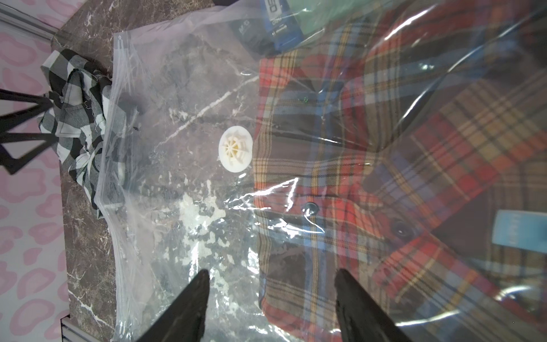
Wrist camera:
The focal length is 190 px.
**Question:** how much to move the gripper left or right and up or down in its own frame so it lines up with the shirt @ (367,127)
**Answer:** 72 millimetres right, then 51 millimetres up

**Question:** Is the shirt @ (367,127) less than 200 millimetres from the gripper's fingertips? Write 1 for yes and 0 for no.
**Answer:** 1

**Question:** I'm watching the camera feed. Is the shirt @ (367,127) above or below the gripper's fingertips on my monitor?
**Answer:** above

